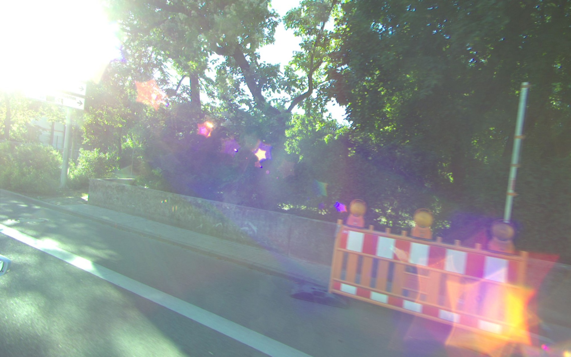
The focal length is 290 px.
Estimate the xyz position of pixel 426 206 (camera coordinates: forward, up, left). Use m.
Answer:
(6.73, -0.44, -3.20)

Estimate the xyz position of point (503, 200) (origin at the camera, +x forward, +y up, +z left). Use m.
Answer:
(5.43, -0.25, -4.02)

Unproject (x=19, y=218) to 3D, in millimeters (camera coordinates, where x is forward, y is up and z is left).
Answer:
(6794, -716, 6182)

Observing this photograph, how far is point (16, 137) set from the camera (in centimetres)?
4245

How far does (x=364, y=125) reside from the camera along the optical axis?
7697mm

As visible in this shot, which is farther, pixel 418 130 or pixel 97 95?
pixel 97 95

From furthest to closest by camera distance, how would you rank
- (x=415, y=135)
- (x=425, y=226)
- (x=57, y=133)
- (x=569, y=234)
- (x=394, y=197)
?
1. (x=57, y=133)
2. (x=425, y=226)
3. (x=415, y=135)
4. (x=394, y=197)
5. (x=569, y=234)

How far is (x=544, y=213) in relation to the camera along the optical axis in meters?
4.94

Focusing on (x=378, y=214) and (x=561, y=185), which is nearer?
(x=561, y=185)

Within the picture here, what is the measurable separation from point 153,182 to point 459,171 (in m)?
8.84

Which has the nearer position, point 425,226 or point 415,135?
point 415,135

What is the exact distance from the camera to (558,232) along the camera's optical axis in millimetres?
4791

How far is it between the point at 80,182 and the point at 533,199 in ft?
51.1

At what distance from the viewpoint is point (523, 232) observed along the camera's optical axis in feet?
17.0

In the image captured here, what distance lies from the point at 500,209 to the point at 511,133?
13.5ft

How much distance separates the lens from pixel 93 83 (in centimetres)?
1578

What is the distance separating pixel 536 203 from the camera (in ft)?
16.5

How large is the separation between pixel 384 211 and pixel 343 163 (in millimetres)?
1395

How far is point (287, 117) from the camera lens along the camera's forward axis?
28.2ft

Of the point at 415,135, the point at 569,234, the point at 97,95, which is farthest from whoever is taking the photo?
the point at 97,95

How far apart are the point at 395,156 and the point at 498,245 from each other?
8.31 ft

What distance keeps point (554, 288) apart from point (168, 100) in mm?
16658

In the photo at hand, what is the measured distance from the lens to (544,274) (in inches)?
157
